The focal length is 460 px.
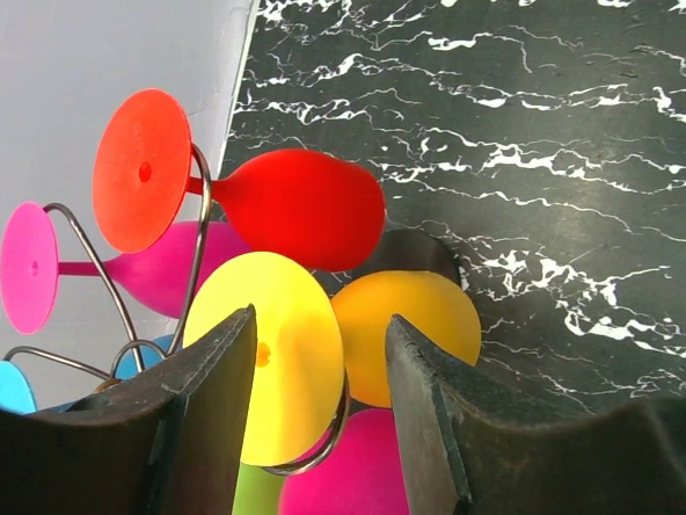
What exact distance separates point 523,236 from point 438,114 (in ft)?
0.515

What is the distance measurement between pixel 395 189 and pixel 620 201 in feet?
0.700

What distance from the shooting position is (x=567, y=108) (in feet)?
1.386

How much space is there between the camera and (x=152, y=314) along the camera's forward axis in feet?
2.198

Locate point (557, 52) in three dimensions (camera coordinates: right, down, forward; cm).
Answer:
(19.9, -19.0, 43.0)

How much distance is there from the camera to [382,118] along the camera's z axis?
1.715 ft

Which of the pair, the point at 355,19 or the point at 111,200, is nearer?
the point at 111,200

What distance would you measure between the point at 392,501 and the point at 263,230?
16.8cm

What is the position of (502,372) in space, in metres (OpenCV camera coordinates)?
(0.152, 0.111, 0.439)

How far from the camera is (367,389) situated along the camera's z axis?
221 millimetres

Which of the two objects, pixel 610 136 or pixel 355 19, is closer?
pixel 610 136

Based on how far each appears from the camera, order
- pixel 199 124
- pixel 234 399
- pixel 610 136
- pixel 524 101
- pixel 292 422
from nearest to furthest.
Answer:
pixel 234 399 → pixel 292 422 → pixel 610 136 → pixel 524 101 → pixel 199 124

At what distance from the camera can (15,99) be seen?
0.466 m

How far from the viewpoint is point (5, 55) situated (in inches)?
17.76

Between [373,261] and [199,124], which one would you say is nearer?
[373,261]

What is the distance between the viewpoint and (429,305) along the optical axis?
0.242 meters

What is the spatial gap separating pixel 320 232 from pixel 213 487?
19.1 centimetres

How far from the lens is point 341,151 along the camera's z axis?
0.549 m

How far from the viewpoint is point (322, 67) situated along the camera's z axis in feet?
1.875

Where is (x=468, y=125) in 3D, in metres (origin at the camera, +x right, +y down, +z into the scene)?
(0.128, -0.134, 0.470)

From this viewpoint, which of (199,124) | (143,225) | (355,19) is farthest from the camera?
(199,124)

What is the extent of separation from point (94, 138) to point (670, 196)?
0.600m

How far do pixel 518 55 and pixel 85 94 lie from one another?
477 mm
